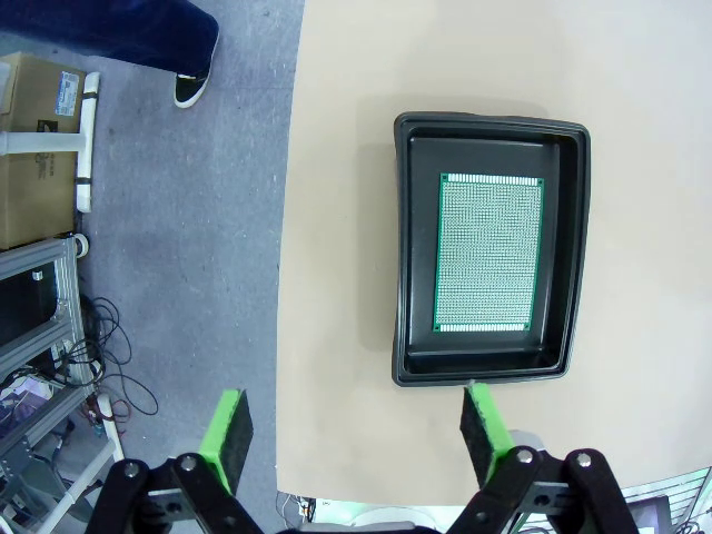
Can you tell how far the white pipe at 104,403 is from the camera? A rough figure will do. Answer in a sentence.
From where the picture was taken, the white pipe at 104,403 is about 138 centimeters away.

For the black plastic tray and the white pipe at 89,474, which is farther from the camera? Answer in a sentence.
From the camera's viewpoint, the farther of the black plastic tray and the white pipe at 89,474 is the white pipe.

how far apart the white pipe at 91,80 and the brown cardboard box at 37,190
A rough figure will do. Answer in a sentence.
The distance separating the white pipe at 91,80 and the brown cardboard box at 37,190 is roughly 41 centimeters.

